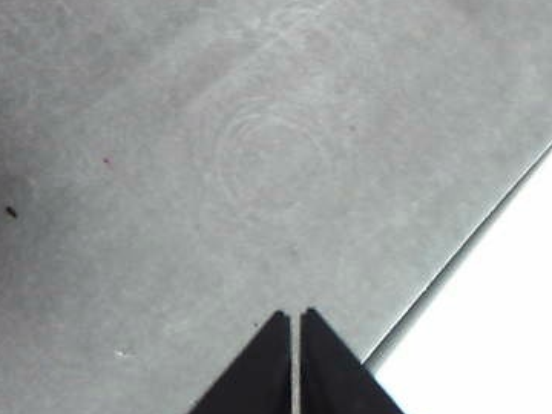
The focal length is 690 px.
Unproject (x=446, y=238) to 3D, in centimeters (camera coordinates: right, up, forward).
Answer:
(9.0, -1.7, 36.6)

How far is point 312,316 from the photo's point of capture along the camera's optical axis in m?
0.128

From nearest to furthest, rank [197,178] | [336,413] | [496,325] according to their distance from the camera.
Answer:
[336,413] < [197,178] < [496,325]

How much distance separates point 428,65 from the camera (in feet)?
1.269

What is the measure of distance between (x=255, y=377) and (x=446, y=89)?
1.052ft

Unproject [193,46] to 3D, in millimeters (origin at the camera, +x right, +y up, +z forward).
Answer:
(-40, 77, 332)

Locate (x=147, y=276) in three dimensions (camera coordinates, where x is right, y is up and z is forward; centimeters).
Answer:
(-5.5, -3.0, 30.2)

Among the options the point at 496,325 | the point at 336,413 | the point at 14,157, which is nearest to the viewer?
the point at 336,413

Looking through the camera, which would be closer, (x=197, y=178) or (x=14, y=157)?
(x=14, y=157)

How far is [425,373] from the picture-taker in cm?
34.4

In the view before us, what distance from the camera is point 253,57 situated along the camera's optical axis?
1.127 feet

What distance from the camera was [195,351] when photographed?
303 millimetres

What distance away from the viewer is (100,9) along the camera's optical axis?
318mm

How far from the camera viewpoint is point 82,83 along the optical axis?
0.307 metres

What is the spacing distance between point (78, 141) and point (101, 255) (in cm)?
5.0

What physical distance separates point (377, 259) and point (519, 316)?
89 mm

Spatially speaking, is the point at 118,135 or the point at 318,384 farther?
the point at 118,135

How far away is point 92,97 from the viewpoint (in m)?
0.308

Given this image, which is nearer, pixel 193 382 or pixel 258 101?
pixel 193 382

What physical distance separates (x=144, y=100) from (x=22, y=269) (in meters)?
0.090

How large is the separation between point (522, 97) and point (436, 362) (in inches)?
6.66

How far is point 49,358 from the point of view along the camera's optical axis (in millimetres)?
281

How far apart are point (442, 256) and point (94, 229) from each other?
176 millimetres
